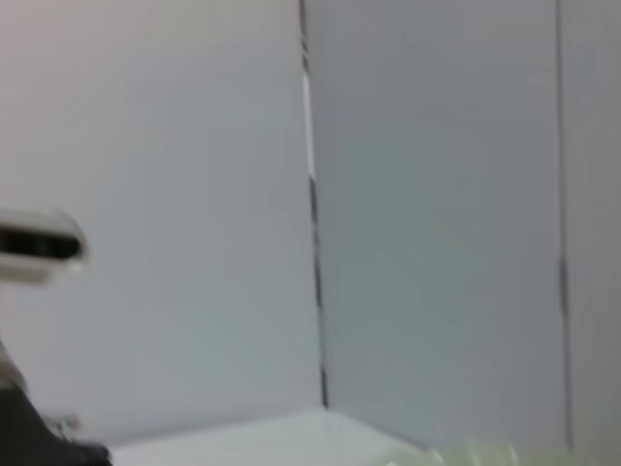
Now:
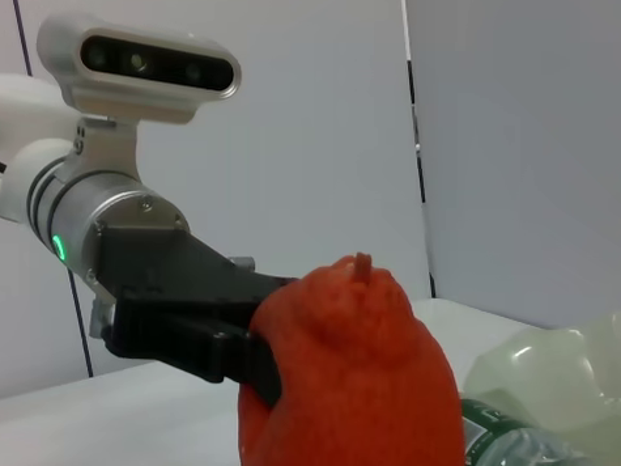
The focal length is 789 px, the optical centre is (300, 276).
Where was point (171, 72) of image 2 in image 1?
moved
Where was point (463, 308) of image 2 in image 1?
[348, 422]
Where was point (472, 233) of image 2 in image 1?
[359, 355]
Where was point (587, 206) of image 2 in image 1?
[454, 341]
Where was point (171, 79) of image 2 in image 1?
moved
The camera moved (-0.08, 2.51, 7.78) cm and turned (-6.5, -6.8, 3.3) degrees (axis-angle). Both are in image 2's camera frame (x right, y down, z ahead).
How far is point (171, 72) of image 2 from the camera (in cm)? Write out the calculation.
Match in image 1: it moved, so can't triangulate
Depth by eye ≈ 30.7 cm
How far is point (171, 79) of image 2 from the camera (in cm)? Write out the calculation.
Match in image 1: it moved, so can't triangulate
Depth by eye ≈ 30.7 cm
